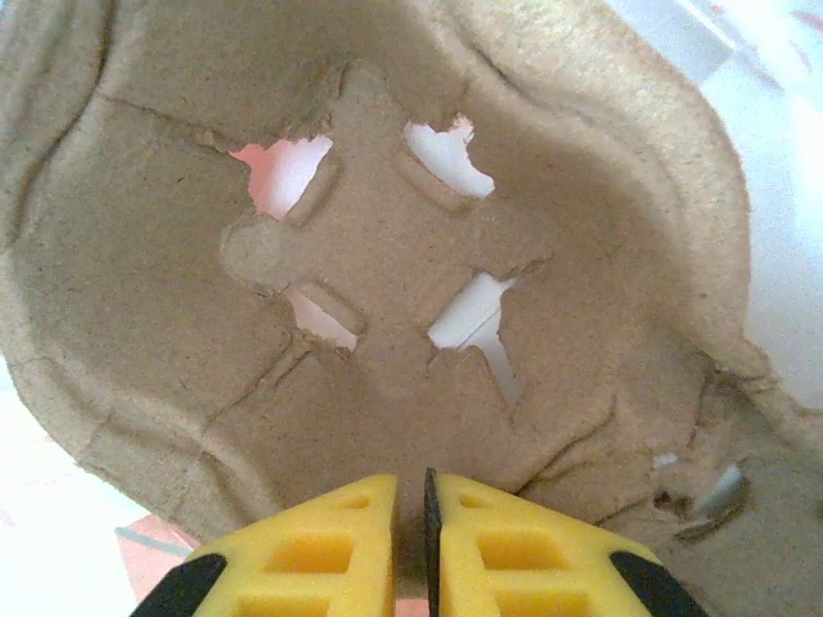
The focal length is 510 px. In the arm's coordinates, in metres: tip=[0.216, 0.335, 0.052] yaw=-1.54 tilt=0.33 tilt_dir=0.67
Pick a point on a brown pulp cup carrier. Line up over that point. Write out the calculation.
Brown pulp cup carrier: pixel (387, 257)
Where the gripper would land: (434, 440)
Error right in the picture ≈ -0.013 m
Error up in the picture ≈ 0.041 m
Picture right, in the arm's axes = (cos(yaw), sin(yaw)) = (cos(-1.54), sin(-1.54)) = (0.031, -1.000)
Picture up, in the arm's axes = (-sin(yaw), cos(yaw)) = (1.000, 0.031)
Move = error right · picture right + error up · picture up = -0.013 · (0.031, -1.000) + 0.041 · (1.000, 0.031) = (0.041, 0.014) m
New position = tip + move = (0.216, 0.335) + (0.041, 0.014) = (0.257, 0.349) m
Length of the move = √(0.041² + 0.014²) = 0.043 m
Already lined up (within 0.02 m)? 0.043 ≥ 0.02, so no
